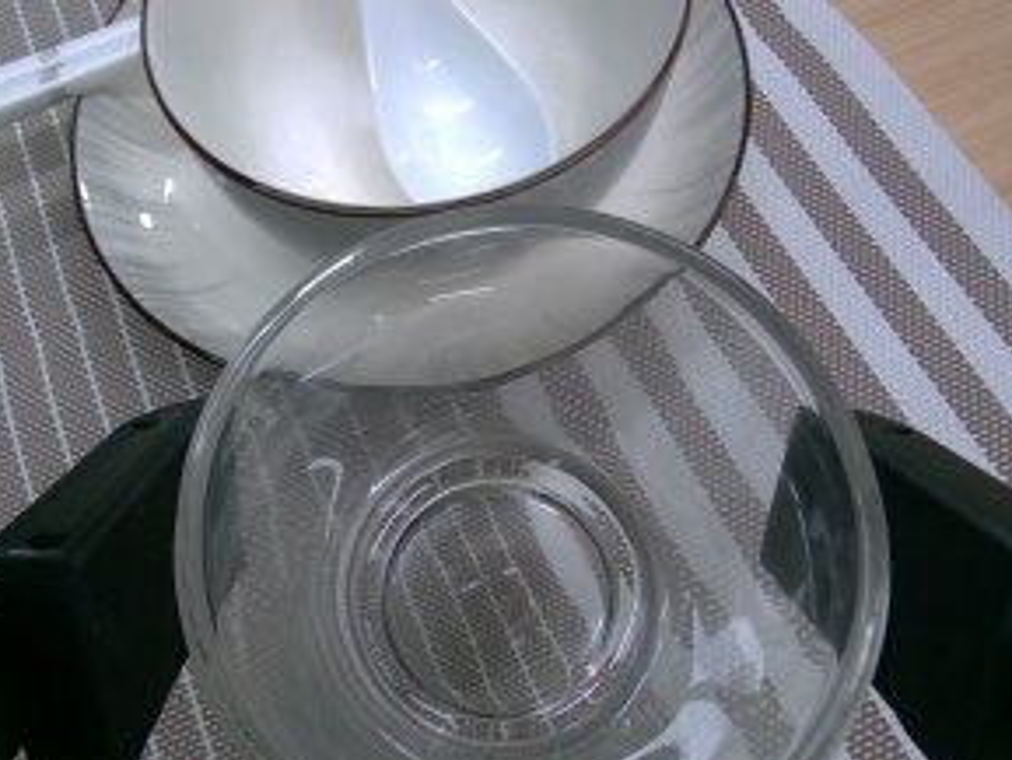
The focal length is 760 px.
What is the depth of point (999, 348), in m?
0.197
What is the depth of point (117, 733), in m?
0.072
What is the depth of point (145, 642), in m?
0.078
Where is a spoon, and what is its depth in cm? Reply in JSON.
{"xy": [449, 106], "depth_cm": 19.7}
